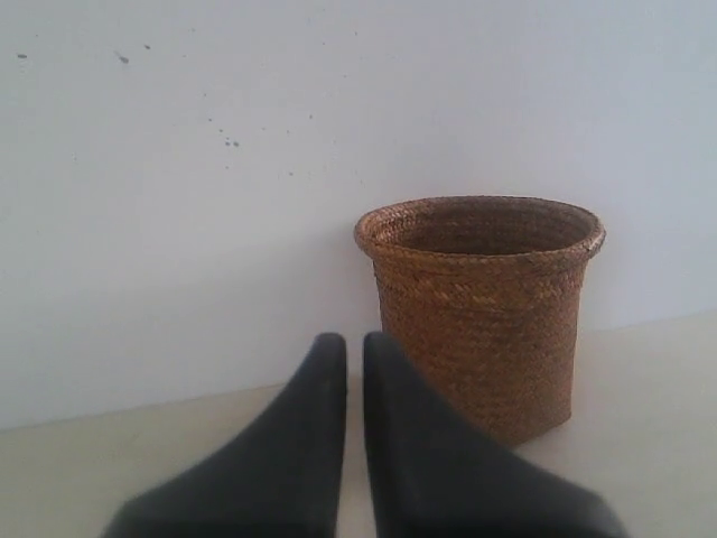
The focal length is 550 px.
From where the camera sits, does the basket located at (483, 308) lie nearer than the spot at (249, 251)?
=> yes
Which is nearest the camera out of the spot at (248, 316) and the spot at (672, 276)?
=> the spot at (248, 316)
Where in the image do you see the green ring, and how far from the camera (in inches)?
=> I don't see a green ring.
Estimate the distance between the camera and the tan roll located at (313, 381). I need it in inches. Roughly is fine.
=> This photo doesn't show any tan roll.
what is distance of the spot at (269, 311) to the camera
I need it in inches. Roughly is fine.
=> roughly 27 inches
